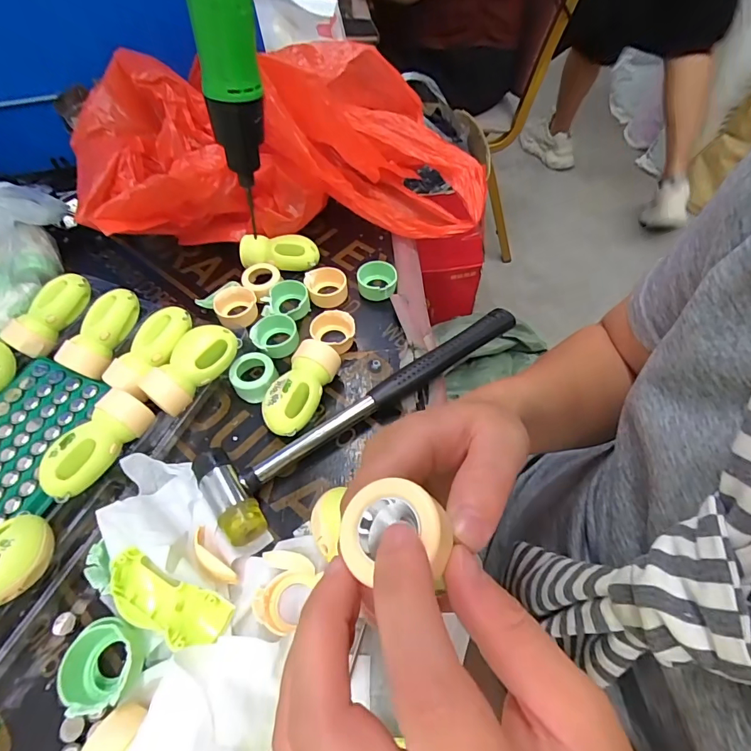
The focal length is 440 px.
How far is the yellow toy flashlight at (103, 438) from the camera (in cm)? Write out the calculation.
Edge pixels: (44, 492), (140, 401)
Actual size ~ 8.1 cm
Size in the image = sqrt((140 - 44)**2 + (492 - 401)**2) = 132 px
Depth = focal length * actual size / size in the image = 440 * 8.1 / 132 = 27.0 cm
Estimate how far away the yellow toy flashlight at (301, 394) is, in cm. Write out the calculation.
Edge pixels: (324, 343), (273, 433)
Actual size ~ 7.3 cm
Size in the image = sqrt((324 - 273)**2 + (433 - 343)**2) = 103 px
Depth = focal length * actual size / size in the image = 440 * 7.3 / 103 = 31.2 cm
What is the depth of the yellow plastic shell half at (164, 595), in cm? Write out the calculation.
Edge pixels: (109, 564), (226, 629)
Actual size ~ 6.9 cm
Size in the image = sqrt((226 - 109)**2 + (629 - 564)**2) = 134 px
Depth = focal length * actual size / size in the image = 440 * 6.9 / 134 = 22.7 cm
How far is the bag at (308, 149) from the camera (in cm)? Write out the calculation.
Edge pixels: (78, 180), (485, 172)
Actual size ~ 35.7 cm
Size in the image = sqrt((485 - 78)**2 + (180 - 172)**2) = 407 px
Depth = focal length * actual size / size in the image = 440 * 35.7 / 407 = 38.6 cm
